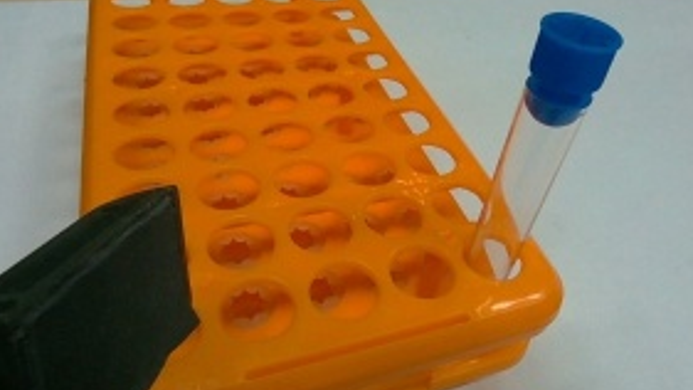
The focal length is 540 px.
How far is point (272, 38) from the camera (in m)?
0.234
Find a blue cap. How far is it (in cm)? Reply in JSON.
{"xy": [580, 43], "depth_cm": 10.3}
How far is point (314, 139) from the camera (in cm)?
18.6
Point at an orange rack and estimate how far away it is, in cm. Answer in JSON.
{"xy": [260, 107], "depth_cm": 20.2}
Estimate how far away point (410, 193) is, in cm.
17.2
